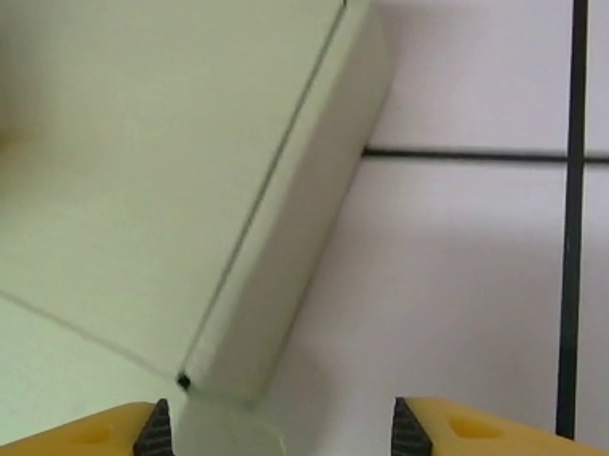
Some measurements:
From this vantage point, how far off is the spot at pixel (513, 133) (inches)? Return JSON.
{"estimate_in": 6.9}
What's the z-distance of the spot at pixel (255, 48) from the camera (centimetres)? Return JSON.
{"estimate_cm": 16.0}
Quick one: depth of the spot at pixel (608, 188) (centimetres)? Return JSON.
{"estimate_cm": 16.4}
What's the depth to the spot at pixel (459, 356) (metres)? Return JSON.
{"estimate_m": 0.160}
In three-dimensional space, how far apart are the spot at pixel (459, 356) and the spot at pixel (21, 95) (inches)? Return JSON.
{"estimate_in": 5.6}
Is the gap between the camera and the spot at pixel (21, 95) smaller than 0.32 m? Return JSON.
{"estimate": true}
